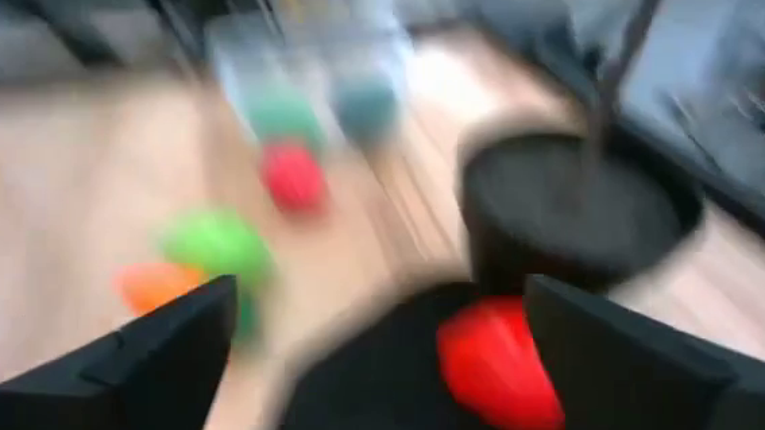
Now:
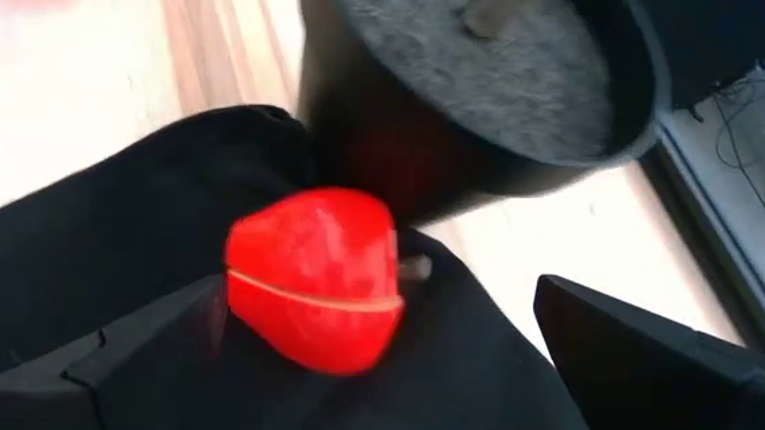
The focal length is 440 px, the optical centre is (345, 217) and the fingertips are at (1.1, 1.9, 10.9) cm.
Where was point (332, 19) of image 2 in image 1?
[479, 218]
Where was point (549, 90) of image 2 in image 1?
[625, 221]
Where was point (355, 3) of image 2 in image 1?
[489, 207]
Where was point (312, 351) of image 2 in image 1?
[514, 417]
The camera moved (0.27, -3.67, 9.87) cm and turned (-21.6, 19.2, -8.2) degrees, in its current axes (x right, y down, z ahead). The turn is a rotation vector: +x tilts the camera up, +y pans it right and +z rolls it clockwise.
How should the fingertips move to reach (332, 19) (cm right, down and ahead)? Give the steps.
Match in image 1: (479, 218)
Lens distortion: too large to triangulate
Depth ≈ 11.0 cm
Right of the camera = (x - centre x) * depth / focal length = (332 - 345) * 11.0 / 440 = -0.3 cm
Down from the camera = (y - centre y) * depth / focal length = (19 - 217) * 11.0 / 440 = -5.0 cm
Offset = (right, down, depth) - fingertips = (-0.3, -5.0, 11.0) - (1.1, 1.9, 10.9) = (-1.4, -6.9, 0.1) cm
Would closing now pinch that exact spot? no
